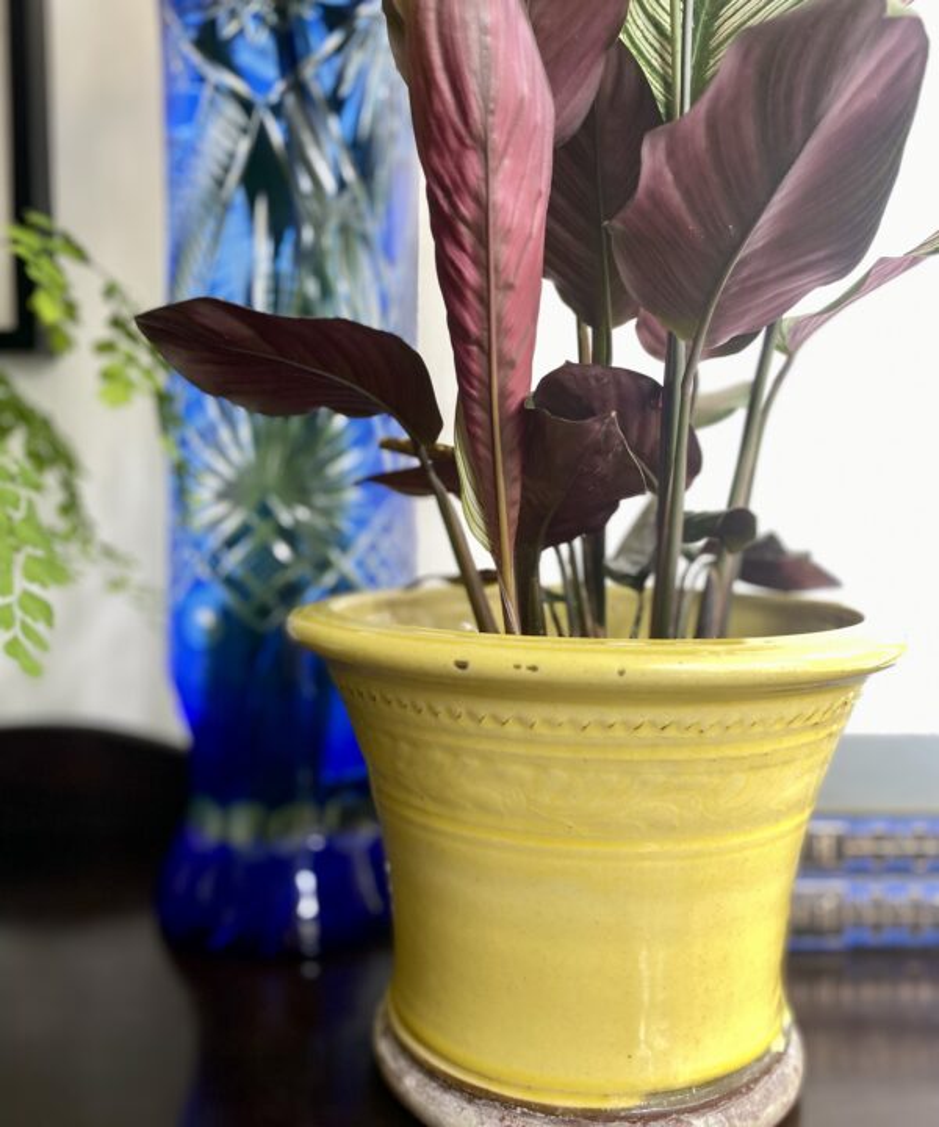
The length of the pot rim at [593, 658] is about 7.4 inches.
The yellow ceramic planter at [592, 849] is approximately 6.8 inches in width.
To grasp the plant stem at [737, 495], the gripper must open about 0.3 inches.
